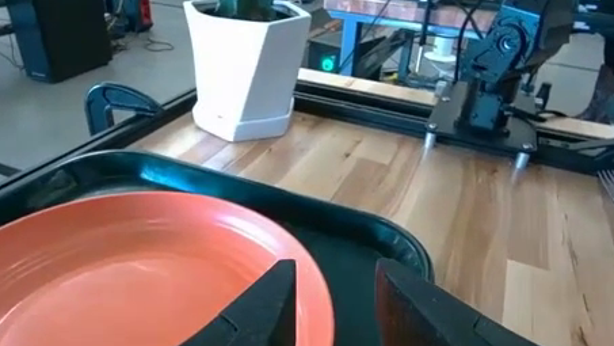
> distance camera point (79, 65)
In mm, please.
Estimated at 3402 mm.
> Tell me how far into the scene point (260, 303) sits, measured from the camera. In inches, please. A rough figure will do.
3 in from the camera.
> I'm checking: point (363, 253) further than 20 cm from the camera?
Yep
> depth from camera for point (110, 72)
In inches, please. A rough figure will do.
Approximately 138 in.
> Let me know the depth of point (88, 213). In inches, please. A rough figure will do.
Roughly 13 in from the viewpoint.
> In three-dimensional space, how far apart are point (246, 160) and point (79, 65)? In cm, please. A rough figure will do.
~346 cm
